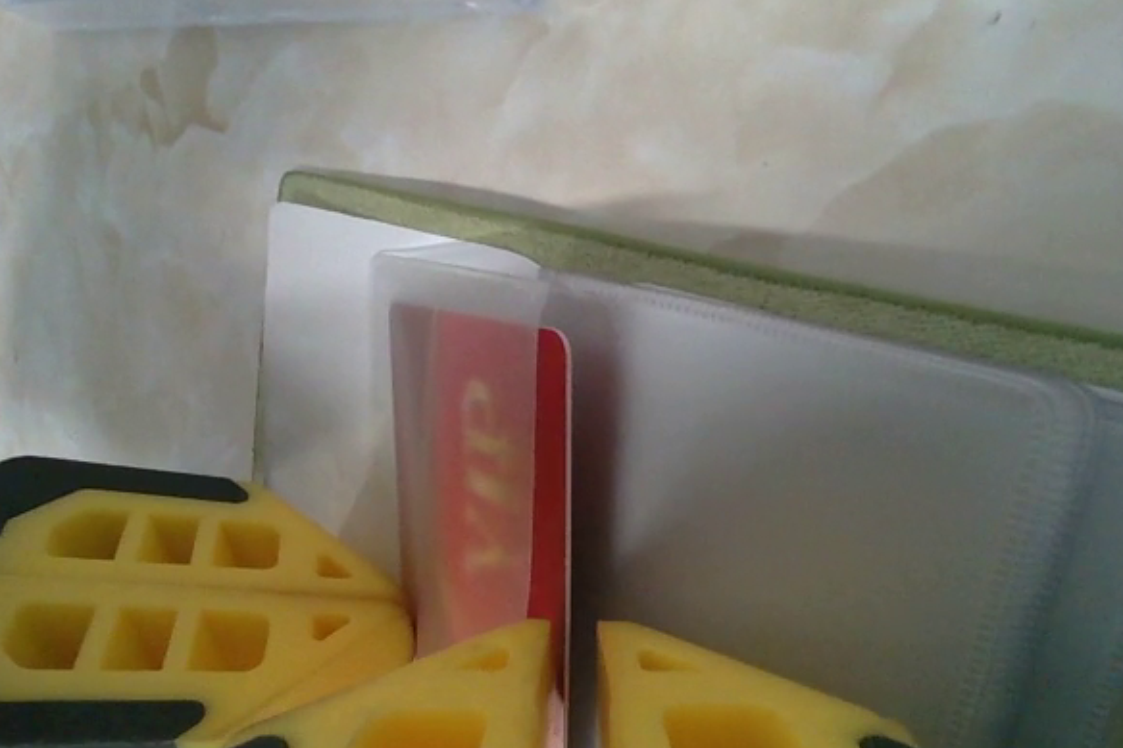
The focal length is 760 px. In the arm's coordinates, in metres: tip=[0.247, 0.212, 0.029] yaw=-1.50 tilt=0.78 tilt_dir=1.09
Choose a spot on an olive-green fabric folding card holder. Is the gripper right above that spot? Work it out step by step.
Olive-green fabric folding card holder: at (720, 268)
Going straight down, the gripper lands at: (636, 626)
Offset right in the image ~ 0.010 m
Offset up in the image ~ 0.048 m
Image right, in the arm's axes = (cos(yaw), sin(yaw)) = (cos(-1.50), sin(-1.50)) = (0.071, -0.997)
Image up, in the arm's axes = (-sin(yaw), cos(yaw)) = (0.997, 0.071)
Move = offset right * image right + offset up * image up = 0.010 * (0.071, -0.997) + 0.048 * (0.997, 0.071) = (0.049, -0.007) m
Goal = tip + move = (0.247, 0.212) + (0.049, -0.007) = (0.296, 0.205) m
Length of the move = sqrt(0.049**2 + (-0.007)**2) = 0.049 m
Lined up (within 0.02 m)? 0.049 >= 0.02, so no
